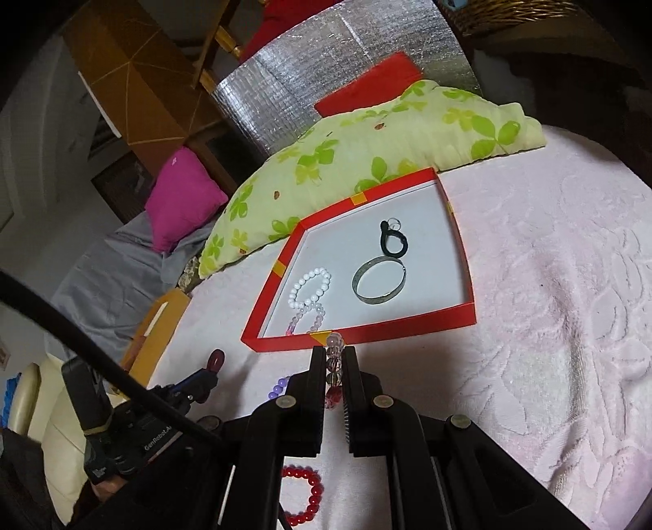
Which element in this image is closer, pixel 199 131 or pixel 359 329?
pixel 359 329

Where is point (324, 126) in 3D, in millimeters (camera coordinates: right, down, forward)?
(-15, -426, 569)

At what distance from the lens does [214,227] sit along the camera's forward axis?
68.7 cm

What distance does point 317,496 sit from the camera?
148 millimetres

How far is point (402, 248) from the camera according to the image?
0.281 m

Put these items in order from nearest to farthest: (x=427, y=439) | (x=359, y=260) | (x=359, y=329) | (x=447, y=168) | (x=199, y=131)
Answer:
1. (x=427, y=439)
2. (x=359, y=329)
3. (x=359, y=260)
4. (x=447, y=168)
5. (x=199, y=131)

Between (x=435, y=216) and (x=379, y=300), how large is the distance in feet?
0.463

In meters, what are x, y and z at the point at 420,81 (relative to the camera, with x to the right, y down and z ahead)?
(0.252, -0.572, 0.487)

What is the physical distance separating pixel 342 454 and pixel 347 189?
1.323ft

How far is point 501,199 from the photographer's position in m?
0.255

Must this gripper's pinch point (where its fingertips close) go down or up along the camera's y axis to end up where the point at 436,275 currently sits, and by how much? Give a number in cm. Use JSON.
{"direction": "up", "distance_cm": 4.8}

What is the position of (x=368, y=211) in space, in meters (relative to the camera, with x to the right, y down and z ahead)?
(0.062, -0.124, 0.393)

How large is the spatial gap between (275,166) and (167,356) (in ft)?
1.736

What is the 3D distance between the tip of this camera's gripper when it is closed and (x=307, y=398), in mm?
47

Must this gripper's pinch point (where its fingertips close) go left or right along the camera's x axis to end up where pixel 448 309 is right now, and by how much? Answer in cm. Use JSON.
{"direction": "right", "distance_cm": 8.8}

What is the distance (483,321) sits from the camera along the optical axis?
0.589 feet

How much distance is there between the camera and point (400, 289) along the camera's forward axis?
0.247m

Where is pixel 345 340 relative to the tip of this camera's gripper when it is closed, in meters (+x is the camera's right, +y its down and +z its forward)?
(0.014, 0.014, 0.106)

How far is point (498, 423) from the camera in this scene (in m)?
0.122

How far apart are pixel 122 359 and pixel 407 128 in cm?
96.9

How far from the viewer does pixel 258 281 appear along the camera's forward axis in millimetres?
463

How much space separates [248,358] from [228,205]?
20.04 inches

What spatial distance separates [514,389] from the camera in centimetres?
13.0

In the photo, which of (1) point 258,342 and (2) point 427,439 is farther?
(1) point 258,342

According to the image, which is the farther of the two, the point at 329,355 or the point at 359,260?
the point at 359,260

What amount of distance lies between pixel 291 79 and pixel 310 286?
913mm

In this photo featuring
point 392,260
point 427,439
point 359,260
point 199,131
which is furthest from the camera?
point 199,131
